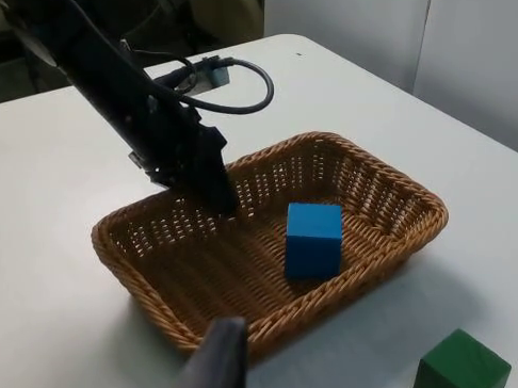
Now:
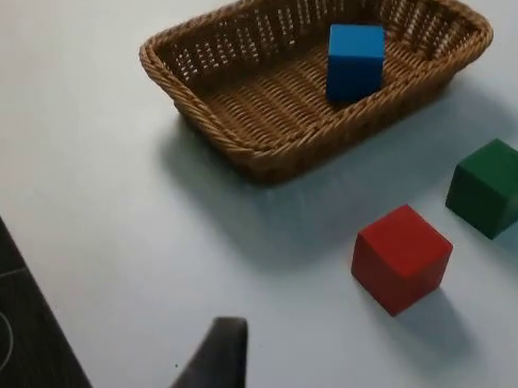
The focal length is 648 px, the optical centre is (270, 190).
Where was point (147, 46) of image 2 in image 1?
[100, 227]
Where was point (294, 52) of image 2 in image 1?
[253, 225]
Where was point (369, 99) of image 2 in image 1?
[328, 285]
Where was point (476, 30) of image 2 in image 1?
[432, 209]
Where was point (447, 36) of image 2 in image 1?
[403, 213]
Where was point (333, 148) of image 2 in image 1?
[292, 334]
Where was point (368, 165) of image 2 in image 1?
[329, 352]
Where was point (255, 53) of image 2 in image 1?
[213, 227]
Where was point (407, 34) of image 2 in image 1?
[365, 208]
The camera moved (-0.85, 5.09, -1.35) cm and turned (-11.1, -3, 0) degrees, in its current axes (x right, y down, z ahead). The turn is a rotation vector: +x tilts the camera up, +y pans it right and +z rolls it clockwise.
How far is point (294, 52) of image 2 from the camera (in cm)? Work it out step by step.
In image 1: (253, 225)
Lens distortion: small
With the camera's turn undone = (253, 225) rotated by (11.1, 3, 0) degrees = (287, 99)
Disparity in y = 99 - 52 = 47 px
Pixels from centre = 99 - 190 = -91 px
Depth = (focal length · move down - pixels from centre · move ahead) / disparity = (648 · 5.09 - (-91) · (-1.35)) / 47 = (3298.32 - 122.85) / 47 = 3175.47 / 47 = 67.6 cm
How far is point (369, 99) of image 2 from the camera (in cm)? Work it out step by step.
In image 1: (328, 285)
Lens distortion: small
With the camera's turn undone = (328, 285) rotated by (11.1, 3, 0) degrees = (362, 159)
Disparity in y = 159 - 99 = 60 px
Pixels from centre = 159 - 190 = -31 px
Depth = (focal length · move down - pixels from centre · move ahead) / disparity = (648 · 5.09 - (-31) · (-1.35)) / 60 = (3298.32 - 41.85) / 60 = 3256.47 / 60 = 54.3 cm
